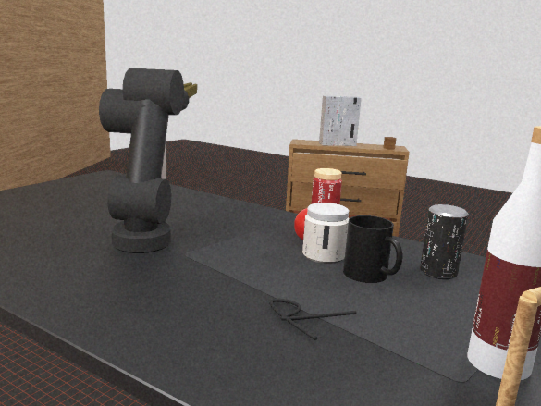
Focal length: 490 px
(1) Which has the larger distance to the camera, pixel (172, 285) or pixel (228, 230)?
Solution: pixel (228, 230)
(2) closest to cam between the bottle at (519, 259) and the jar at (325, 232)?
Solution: the bottle
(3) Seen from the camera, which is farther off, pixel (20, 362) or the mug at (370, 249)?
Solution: pixel (20, 362)
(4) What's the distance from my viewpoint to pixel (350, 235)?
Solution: 0.849 m
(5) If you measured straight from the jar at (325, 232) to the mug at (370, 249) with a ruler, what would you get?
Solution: 0.098 m
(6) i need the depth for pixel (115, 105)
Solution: 0.943 m
